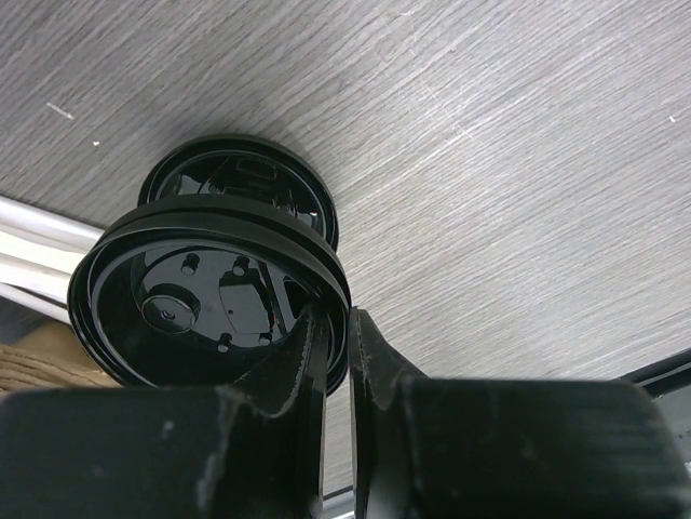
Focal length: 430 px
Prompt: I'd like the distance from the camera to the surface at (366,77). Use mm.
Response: 179 mm

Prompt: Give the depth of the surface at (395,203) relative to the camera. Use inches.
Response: 8.4 in

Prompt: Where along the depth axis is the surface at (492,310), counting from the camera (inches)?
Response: 10.2 in

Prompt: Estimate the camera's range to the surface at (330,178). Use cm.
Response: 20.4 cm

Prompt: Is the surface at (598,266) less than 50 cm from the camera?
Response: yes

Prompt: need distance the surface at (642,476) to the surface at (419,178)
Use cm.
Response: 18.6 cm

